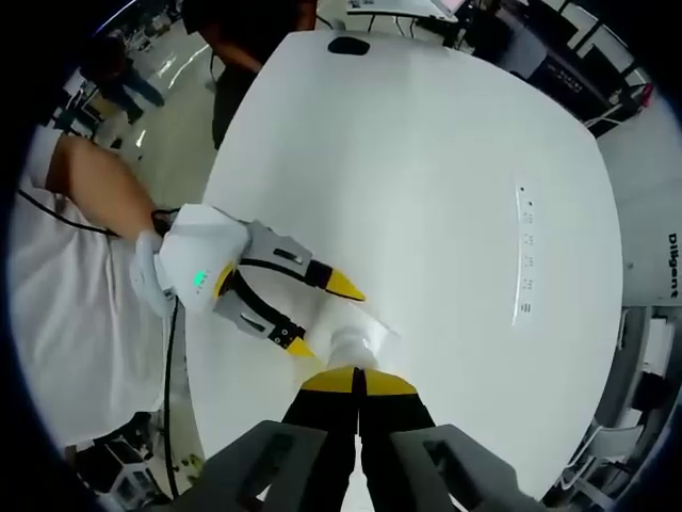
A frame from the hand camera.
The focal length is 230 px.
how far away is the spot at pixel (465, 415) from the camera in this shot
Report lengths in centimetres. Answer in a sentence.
Along the camera's viewing axis, the spot at pixel (465, 415) is 30.0 centimetres out.

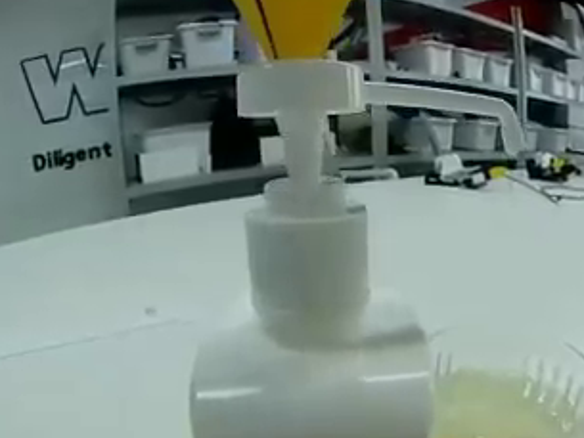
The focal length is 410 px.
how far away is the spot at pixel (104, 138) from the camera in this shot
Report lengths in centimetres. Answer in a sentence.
Along the camera's viewing axis, the spot at pixel (104, 138) is 221.4 centimetres out.

